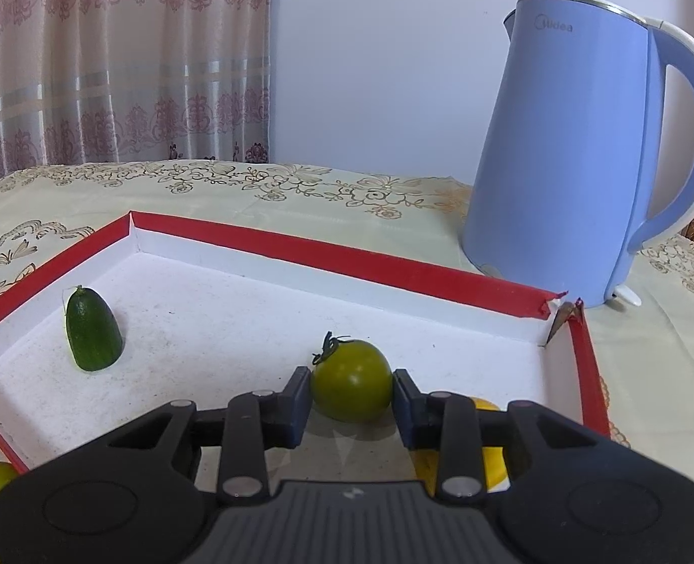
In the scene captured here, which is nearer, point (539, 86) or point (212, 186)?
point (539, 86)

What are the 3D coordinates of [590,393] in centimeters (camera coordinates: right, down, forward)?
(10.6, 4.8, 13.4)

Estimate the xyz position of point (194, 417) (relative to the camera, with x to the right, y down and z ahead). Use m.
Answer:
(-0.038, 0.033, 0.083)

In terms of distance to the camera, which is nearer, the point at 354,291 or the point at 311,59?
the point at 354,291

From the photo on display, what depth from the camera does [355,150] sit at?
3.523 feet

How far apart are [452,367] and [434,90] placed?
2.863 ft

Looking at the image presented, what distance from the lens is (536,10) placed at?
0.184 meters

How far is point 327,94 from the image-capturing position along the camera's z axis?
1.038m

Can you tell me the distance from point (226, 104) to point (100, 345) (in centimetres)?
114.0

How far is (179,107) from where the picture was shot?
38.28 inches

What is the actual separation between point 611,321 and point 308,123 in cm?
108.7

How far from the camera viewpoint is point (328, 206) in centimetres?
37.0

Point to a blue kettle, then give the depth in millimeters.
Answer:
(580,171), 209 millimeters

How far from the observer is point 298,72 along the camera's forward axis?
1054 mm

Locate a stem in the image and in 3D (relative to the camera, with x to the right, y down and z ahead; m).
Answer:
(327, 350), at (-0.007, 0.026, 0.140)

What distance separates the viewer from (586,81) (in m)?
0.181

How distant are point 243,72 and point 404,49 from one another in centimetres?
55.5

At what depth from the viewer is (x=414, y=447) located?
0.096 meters

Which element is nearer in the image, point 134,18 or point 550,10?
point 550,10
